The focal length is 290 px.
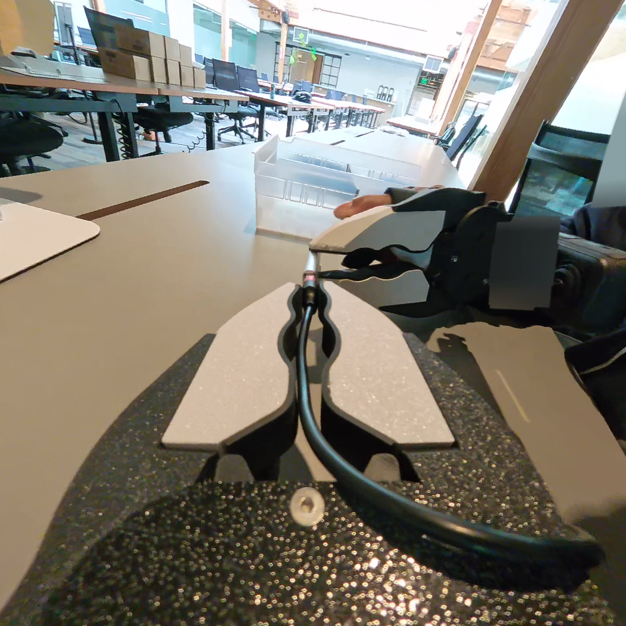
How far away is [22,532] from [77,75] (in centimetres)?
221.7

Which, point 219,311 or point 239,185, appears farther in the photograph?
point 239,185

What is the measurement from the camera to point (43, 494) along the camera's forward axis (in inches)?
5.53

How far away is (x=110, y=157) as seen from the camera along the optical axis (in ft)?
6.659

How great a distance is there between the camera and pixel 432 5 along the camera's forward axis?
4.914 m

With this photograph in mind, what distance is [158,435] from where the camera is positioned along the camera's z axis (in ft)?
0.210

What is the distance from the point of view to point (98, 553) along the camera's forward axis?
44 millimetres

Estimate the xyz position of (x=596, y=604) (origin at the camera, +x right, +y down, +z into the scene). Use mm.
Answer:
(41, 42, 43)

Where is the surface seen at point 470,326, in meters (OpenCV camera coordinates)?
(0.180, 0.015, 0.333)

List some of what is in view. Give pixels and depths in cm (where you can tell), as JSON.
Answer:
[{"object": "thin red band", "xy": [308, 274]}, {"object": "grey desk", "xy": [115, 283], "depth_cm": 27.1}, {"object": "clear plastic divided bin", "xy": [324, 190]}]

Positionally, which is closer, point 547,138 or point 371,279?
point 371,279

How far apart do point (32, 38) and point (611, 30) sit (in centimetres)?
574.2

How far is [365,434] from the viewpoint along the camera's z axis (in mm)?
65

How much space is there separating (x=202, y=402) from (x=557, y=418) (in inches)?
11.90

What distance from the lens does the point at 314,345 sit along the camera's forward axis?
0.260m

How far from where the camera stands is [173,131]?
13.757ft

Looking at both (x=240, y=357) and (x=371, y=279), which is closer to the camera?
(x=240, y=357)

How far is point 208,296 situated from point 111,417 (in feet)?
0.444
